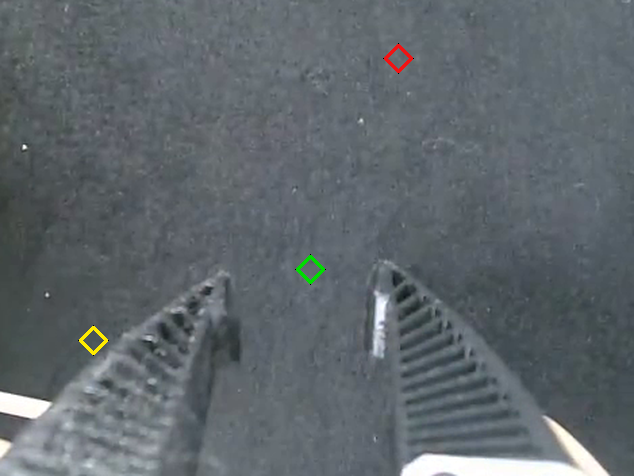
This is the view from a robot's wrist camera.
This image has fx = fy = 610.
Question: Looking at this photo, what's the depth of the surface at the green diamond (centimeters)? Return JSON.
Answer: {"estimate_cm": 20.3}

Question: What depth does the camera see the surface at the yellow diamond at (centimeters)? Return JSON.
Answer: {"estimate_cm": 19.7}

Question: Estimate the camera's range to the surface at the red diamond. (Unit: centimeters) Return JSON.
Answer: {"estimate_cm": 21.9}

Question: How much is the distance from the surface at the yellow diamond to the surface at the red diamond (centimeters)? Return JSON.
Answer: {"estimate_cm": 14.2}

